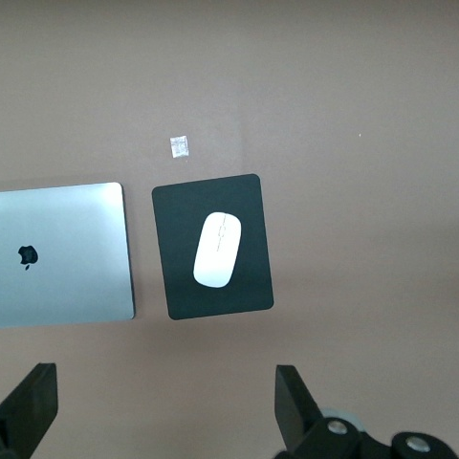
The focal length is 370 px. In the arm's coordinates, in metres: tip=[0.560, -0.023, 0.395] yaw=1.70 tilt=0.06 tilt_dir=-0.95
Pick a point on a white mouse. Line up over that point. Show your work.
White mouse: pixel (220, 236)
Where the gripper would land: (198, 243)
Offset right in the picture: about 0.034 m
Offset up in the picture: about 0.010 m
Picture right, in the arm's axes = (cos(yaw), sin(yaw)) = (cos(1.70), sin(1.70)) = (-0.129, 0.992)
Picture up, in the arm's axes = (-sin(yaw), cos(yaw)) = (-0.992, -0.129)
Move = offset right * picture right + offset up * picture up = 0.034 * (-0.129, 0.992) + 0.010 * (-0.992, -0.129) = (-0.014, 0.032) m
Target = tip + move = (0.560, -0.023) + (-0.014, 0.032) = (0.546, 0.009) m
Length of the move = sqrt((-0.014)^2 + 0.032^2) = 0.035 m
Already lined up (within 0.02 m)? 0.035 >= 0.02, so no
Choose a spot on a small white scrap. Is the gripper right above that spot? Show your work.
Small white scrap: pixel (178, 142)
Where the gripper would land: (198, 243)
Offset right in the picture: about -0.028 m
Offset up in the picture: about 0.151 m
Picture right, in the arm's axes = (cos(yaw), sin(yaw)) = (cos(1.70), sin(1.70)) = (-0.129, 0.992)
Picture up, in the arm's axes = (-sin(yaw), cos(yaw)) = (-0.992, -0.129)
Move = offset right * picture right + offset up * picture up = -0.028 * (-0.129, 0.992) + 0.151 * (-0.992, -0.129) = (-0.146, -0.047) m
Target = tip + move = (0.560, -0.023) + (-0.146, -0.047) = (0.414, -0.070) m
Length of the move = sqrt((-0.146)^2 + (-0.047)^2) = 0.153 m
Lined up (within 0.02 m)? 0.153 >= 0.02, so no
